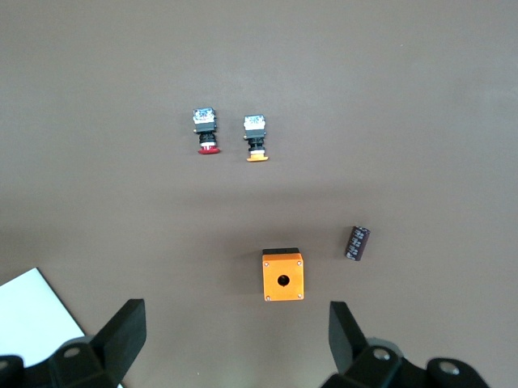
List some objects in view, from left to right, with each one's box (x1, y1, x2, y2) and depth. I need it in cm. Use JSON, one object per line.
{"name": "white flat panel", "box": [0, 268, 83, 367], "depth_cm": 55.0}
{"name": "yellow push button switch", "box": [262, 248, 304, 302], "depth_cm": 56.2}
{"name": "black cylindrical capacitor", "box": [345, 226, 371, 261], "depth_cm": 59.8}

